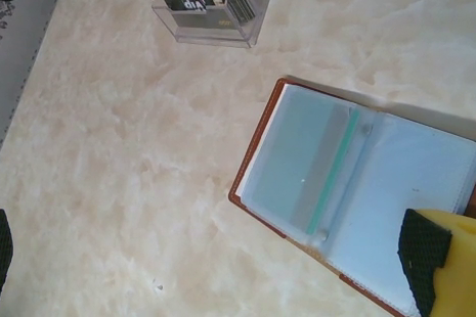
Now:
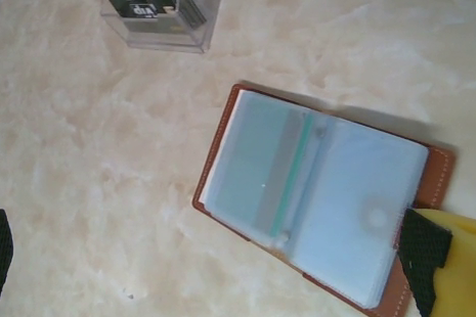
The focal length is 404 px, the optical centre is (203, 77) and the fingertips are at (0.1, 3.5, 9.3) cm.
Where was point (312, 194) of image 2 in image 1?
[354, 192]
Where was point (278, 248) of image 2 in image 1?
[315, 247]
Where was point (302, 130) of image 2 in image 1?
[347, 125]
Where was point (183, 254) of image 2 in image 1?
[216, 247]
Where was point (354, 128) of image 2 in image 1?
[403, 124]
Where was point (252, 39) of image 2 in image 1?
[300, 34]
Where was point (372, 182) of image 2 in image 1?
[420, 181]
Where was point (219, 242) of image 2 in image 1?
[253, 238]
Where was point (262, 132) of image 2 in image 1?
[305, 126]
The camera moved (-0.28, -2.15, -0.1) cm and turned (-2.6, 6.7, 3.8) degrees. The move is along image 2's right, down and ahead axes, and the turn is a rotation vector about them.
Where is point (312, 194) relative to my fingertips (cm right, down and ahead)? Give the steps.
Same point in image 1: (354, 192)
Lens distortion: small
With the camera's turn undone = (354, 192) rotated by (2.6, -6.7, -3.8) degrees = (307, 160)
Disparity in y = 160 - 194 = -34 px
Pixels from centre = 160 - 77 = 83 px
Depth = (focal length * move down - pixels from centre * move ahead) / disparity = (404 * (-2.15) - 83 * (-0.1)) / (-34) = (-868.6 - (-8.3)) / (-34) = -860.3 / (-34) = 25.3 cm
Right of the camera = (x - centre x) * depth / focal length = (312 - 203) * 25.3 / 404 = 6.8 cm
Down from the camera = (y - centre y) * depth / focal length = (194 - 77) * 25.3 / 404 = 7.3 cm
Offset = (right, down, depth) - fingertips = (6.8, 7.3, 25.3) - (0.1, 3.5, 9.3) = (6.7, 3.8, 16.0) cm
Between the fingers? no
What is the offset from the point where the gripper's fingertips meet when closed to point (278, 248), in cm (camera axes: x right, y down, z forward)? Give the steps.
Same point in image 1: (315, 247)
Lens distortion: small
With the camera's turn undone = (315, 247) rotated by (2.6, -6.7, -3.8) degrees = (274, 216)
Disparity in y = 216 - 248 = -32 px
Pixels from centre = 216 - 77 = 139 px
Depth = (focal length * move down - pixels from centre * move ahead) / disparity = (404 * (-2.15) - 139 * (-0.1)) / (-32) = (-868.6 - (-13.9)) / (-32) = -854.7 / (-32) = 26.7 cm
Right of the camera = (x - centre x) * depth / focal length = (278 - 203) * 26.7 / 404 = 5.0 cm
Down from the camera = (y - centre y) * depth / focal length = (248 - 77) * 26.7 / 404 = 11.3 cm
Offset = (right, down, depth) - fingertips = (5.0, 11.3, 26.7) - (0.1, 3.5, 9.3) = (4.9, 7.8, 17.4) cm
Between the fingers? no
